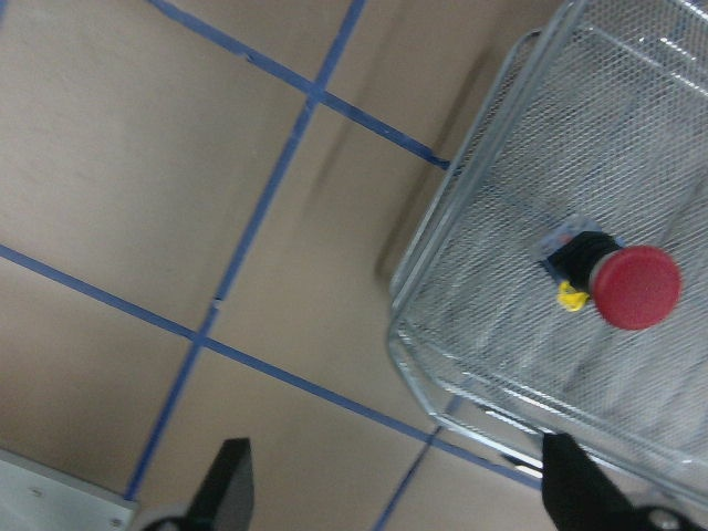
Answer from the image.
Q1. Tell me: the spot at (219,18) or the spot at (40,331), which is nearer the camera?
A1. the spot at (219,18)

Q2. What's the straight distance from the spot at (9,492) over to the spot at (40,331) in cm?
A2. 17.5cm

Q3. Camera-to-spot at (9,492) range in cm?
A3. 49.7cm

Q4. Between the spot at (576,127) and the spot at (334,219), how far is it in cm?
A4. 21.1cm

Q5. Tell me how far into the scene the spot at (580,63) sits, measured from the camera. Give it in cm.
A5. 40.1cm

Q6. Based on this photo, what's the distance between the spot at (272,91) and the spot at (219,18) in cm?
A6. 6.6cm

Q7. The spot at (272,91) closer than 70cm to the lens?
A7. yes

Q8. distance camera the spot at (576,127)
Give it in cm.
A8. 41.5cm

